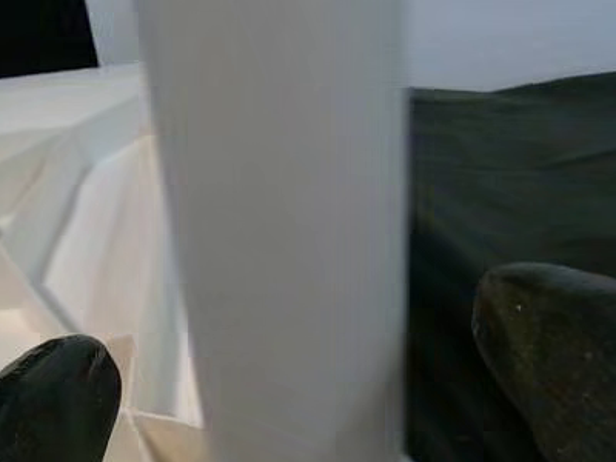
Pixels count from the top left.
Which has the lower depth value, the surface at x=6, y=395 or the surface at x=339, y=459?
the surface at x=6, y=395
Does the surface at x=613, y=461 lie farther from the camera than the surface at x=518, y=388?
no
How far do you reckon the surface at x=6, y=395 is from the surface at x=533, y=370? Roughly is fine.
3 inches
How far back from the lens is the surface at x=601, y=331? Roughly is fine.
3 inches
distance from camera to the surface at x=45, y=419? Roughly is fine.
3 inches
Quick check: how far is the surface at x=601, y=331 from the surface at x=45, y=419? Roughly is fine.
3 inches
